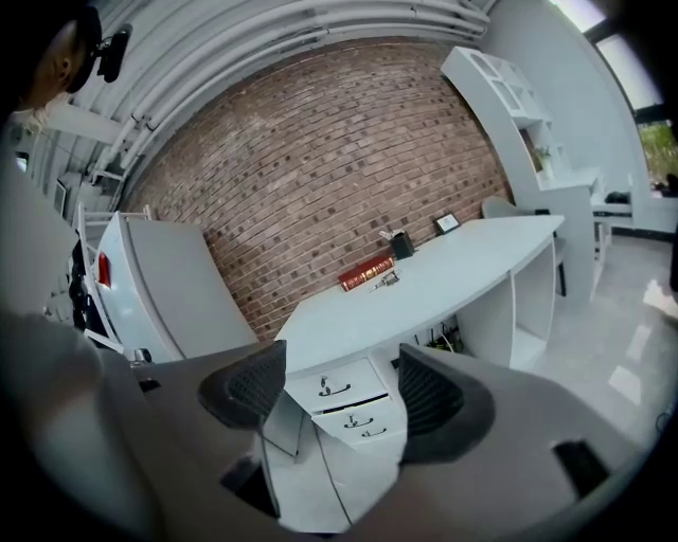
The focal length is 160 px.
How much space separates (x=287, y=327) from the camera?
65.1 centimetres

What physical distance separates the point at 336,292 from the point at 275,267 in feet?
1.345

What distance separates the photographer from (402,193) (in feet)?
2.757

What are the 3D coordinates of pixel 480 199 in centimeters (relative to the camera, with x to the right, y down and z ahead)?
(94.9, -46.9, 82.7)

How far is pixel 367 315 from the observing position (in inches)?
17.87

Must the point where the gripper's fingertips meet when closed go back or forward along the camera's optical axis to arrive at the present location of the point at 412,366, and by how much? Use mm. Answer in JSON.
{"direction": "back", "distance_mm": 38}

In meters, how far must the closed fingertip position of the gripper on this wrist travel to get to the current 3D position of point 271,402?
0.053

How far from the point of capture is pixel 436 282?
43.2cm

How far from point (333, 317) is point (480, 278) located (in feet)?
1.531

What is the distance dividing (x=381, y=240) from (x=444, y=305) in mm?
617

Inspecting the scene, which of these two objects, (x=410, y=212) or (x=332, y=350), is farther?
(x=410, y=212)

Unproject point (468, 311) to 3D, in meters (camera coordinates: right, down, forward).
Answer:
(0.673, 0.227, 0.691)

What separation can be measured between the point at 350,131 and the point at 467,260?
927mm

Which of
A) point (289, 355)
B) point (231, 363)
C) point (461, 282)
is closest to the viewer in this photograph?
point (231, 363)

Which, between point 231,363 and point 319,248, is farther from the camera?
point 319,248

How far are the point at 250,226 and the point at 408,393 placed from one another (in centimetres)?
105.0

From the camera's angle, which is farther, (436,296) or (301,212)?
(301,212)

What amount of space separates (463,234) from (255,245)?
114.9 centimetres

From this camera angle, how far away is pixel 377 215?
2.843 ft

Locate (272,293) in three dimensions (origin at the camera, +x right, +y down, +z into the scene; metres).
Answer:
(-0.425, 0.159, 0.956)

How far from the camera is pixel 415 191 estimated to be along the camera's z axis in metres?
0.836

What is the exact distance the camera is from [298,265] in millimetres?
922

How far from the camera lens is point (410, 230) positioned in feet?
2.879

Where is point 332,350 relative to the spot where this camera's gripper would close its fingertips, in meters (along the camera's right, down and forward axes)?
(-0.013, 0.154, 0.267)

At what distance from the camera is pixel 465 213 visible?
848 mm

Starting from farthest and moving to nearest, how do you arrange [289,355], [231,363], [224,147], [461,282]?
[224,147] > [289,355] > [461,282] > [231,363]

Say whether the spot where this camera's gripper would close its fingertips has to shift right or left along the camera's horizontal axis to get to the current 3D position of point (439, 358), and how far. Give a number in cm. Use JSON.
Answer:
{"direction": "right", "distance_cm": 5.1}
